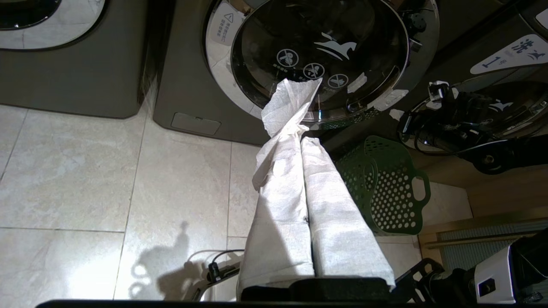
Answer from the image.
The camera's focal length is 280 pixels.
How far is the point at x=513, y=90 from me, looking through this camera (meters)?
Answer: About 0.890 meters.
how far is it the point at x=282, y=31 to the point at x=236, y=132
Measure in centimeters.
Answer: I get 52.7 centimeters.
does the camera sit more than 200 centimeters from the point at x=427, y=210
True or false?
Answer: false
